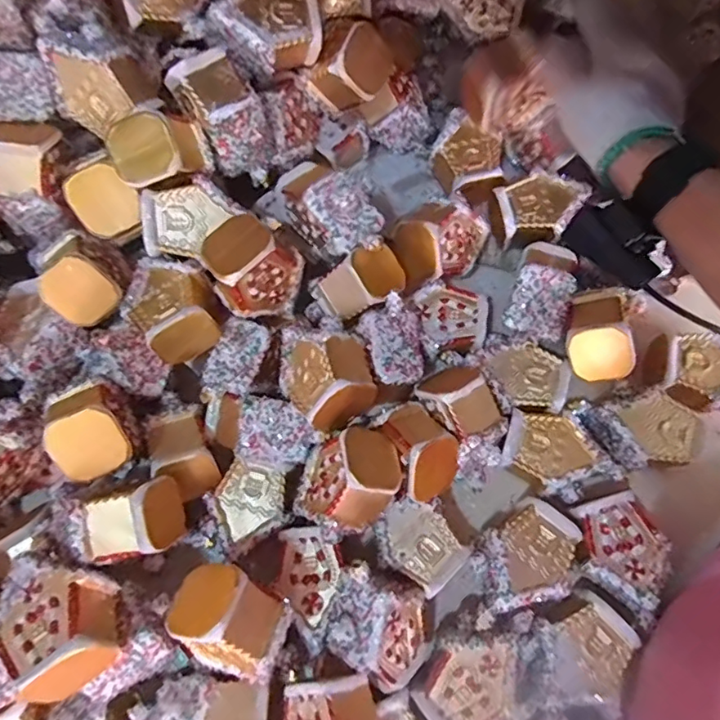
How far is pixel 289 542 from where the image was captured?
429 millimetres

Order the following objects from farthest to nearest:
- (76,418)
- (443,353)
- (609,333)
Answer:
1. (443,353)
2. (609,333)
3. (76,418)

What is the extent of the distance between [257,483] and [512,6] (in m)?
0.524

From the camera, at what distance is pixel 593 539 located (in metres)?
0.417

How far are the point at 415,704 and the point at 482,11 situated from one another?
25.17 inches

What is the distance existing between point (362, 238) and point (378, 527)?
23.0cm

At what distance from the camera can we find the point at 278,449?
434 mm

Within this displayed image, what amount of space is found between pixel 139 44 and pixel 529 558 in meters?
0.545

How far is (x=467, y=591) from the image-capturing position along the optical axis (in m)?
0.455

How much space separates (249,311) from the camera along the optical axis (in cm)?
44.1

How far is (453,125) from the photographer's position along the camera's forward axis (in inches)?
20.84

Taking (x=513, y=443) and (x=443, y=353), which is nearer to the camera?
(x=513, y=443)

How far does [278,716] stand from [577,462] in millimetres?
293

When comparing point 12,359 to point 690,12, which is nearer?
point 12,359

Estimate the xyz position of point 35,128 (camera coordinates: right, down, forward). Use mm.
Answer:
(-257, -183, 437)

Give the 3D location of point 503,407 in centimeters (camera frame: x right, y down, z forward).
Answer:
(11.9, 4.0, 44.7)

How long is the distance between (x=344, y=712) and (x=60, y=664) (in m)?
0.183

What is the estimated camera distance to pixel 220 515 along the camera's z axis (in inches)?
17.10

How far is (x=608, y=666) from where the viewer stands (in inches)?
15.45

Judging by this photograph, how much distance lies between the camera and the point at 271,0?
44.1 cm

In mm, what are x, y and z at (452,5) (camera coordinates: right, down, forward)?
(97, -369, 566)

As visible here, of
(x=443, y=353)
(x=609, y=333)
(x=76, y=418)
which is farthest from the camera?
(x=443, y=353)
